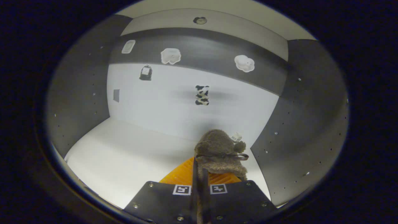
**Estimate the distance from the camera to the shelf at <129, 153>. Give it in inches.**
6.9

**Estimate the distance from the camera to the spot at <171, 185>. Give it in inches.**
2.3

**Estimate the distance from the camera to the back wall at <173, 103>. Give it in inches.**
9.2

